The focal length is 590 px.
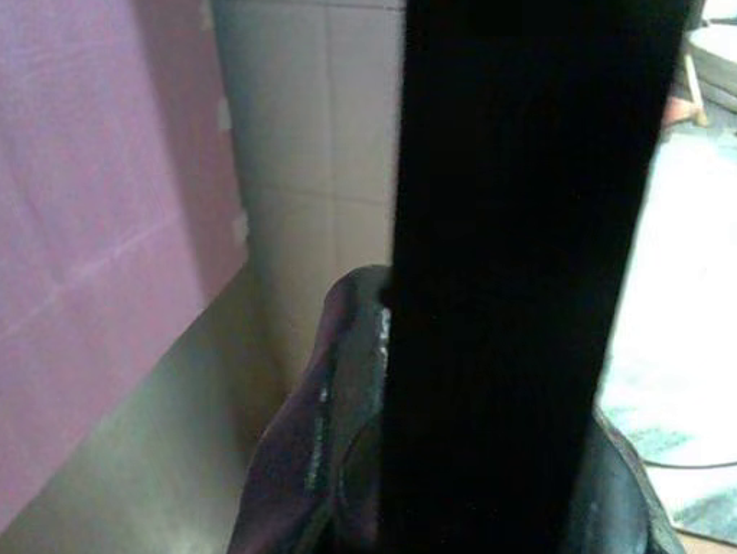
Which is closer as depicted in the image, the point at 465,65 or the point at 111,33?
the point at 465,65

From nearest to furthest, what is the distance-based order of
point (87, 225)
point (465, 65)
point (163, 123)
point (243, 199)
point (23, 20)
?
point (465, 65) → point (23, 20) → point (87, 225) → point (163, 123) → point (243, 199)

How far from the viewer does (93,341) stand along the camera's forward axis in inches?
19.64

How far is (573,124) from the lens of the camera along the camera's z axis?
50 millimetres

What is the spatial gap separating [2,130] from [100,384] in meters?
0.22

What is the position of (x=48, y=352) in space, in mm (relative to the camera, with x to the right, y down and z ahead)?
(-243, 58, 454)

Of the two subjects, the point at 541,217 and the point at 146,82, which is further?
the point at 146,82

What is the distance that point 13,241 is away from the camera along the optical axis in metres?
0.42

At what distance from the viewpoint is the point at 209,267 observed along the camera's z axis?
0.66 meters

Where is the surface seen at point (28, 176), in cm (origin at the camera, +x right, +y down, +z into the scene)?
(-24.0, -7.1, 42.4)

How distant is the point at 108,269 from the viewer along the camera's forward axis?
0.51 meters

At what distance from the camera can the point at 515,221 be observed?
52mm

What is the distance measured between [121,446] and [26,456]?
12.5cm

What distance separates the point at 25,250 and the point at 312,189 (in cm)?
43.3

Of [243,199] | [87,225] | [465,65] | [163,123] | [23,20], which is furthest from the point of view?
[243,199]

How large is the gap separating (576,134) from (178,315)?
605 millimetres

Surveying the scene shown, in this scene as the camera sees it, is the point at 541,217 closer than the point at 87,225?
Yes

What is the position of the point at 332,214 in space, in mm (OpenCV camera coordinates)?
(-49, -87, 823)

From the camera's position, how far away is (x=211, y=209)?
65.3cm

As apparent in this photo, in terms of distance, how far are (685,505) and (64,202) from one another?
1024 mm

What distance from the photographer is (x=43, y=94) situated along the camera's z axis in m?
0.43

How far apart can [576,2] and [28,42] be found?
466 millimetres

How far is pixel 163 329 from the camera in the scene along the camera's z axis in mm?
591
